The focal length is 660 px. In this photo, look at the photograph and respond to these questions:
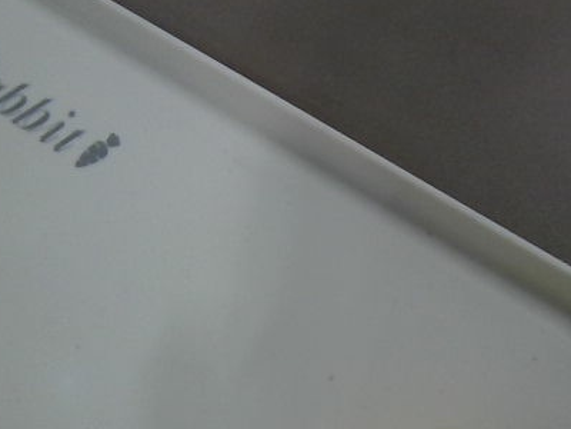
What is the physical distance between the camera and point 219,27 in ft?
0.798

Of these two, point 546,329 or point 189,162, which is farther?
point 189,162

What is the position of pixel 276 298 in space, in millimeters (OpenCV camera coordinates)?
(-3, 26, 208)

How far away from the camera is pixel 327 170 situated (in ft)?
0.714

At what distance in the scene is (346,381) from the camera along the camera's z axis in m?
0.196

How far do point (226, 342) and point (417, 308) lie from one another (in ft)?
0.198

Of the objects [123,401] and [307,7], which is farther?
[307,7]

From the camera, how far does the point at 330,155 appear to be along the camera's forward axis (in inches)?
8.55

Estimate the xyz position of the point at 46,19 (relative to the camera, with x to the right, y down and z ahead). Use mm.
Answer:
(-87, -71, 254)

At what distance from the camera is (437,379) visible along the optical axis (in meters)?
0.192

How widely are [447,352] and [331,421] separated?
1.58 inches

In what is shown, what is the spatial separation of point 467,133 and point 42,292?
5.85 inches

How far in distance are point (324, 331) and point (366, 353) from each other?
0.015 meters

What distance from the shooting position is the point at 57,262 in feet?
0.736

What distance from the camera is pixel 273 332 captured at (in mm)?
205

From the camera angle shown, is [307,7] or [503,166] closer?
[503,166]

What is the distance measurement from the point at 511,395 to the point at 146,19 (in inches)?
7.13

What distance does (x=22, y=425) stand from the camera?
0.688ft

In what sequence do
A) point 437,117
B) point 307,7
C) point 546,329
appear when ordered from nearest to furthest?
point 546,329 < point 437,117 < point 307,7

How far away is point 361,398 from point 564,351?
0.062 meters

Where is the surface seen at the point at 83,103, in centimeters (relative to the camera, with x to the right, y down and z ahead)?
(-7.0, -3.9, 24.1)

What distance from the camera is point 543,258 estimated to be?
193mm

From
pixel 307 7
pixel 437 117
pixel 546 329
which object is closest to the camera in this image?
pixel 546 329
